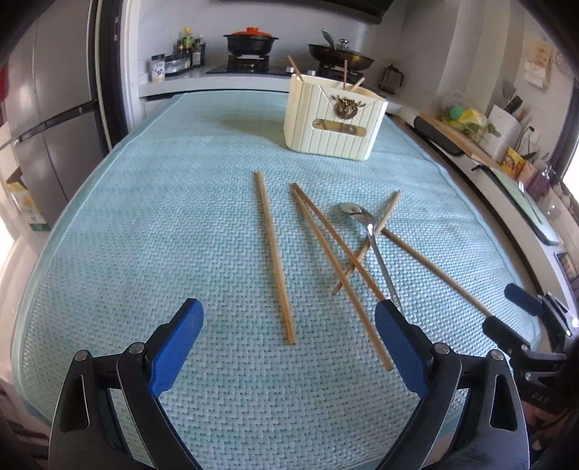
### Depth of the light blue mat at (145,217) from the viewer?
8.9 in.

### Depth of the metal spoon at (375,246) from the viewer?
9.3 in.

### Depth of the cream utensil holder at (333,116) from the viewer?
12.5 in.

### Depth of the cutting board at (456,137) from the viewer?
19.6 in.

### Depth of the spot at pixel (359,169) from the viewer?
14.6 in.

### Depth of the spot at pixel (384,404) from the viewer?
5.1 in.

